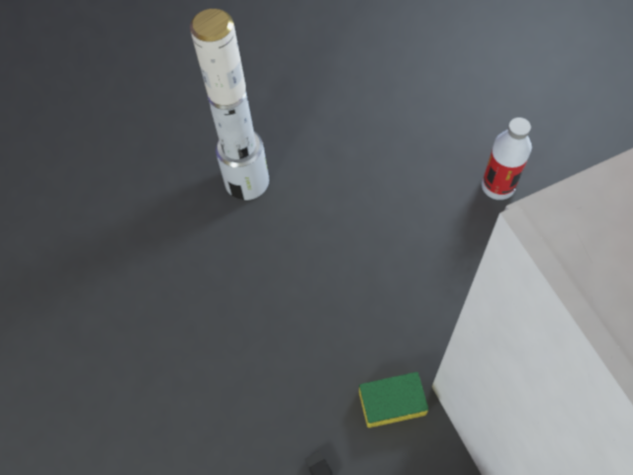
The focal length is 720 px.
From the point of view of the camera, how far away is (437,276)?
1.132 metres

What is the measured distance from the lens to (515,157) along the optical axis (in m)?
1.084

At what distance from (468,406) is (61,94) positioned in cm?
90.9

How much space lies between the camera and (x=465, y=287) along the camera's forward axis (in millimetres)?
1122

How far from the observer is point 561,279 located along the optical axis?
0.561m

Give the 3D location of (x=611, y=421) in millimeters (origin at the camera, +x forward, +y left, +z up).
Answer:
(557, -226, -140)

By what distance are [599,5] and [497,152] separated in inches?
19.29

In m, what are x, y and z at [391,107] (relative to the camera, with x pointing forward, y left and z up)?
(1.282, -0.132, 0.230)

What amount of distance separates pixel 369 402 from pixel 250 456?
184 mm

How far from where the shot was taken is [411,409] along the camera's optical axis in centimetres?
100.9

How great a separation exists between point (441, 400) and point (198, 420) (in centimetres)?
35.0

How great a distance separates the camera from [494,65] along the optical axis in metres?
1.316

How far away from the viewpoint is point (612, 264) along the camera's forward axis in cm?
56.6

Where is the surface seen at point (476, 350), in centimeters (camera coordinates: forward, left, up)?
(79.4, -17.5, -12.4)

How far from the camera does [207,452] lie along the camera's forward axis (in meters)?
1.022

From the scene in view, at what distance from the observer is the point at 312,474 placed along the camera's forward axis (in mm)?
992
